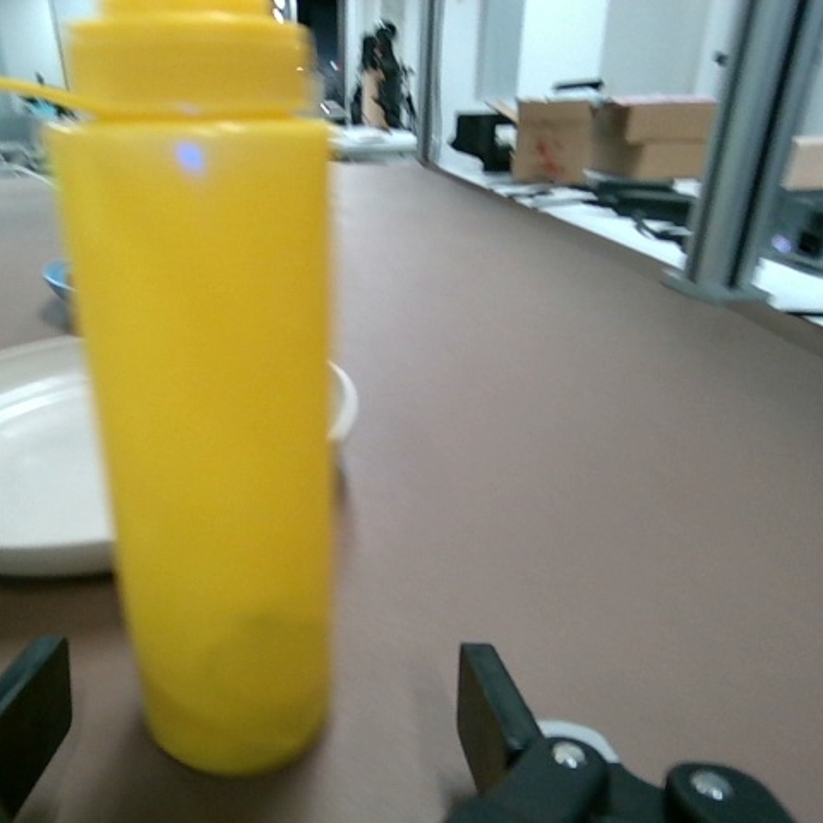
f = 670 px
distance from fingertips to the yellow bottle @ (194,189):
11.5 cm
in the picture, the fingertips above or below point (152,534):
below
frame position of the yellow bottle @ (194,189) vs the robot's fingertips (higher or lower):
higher
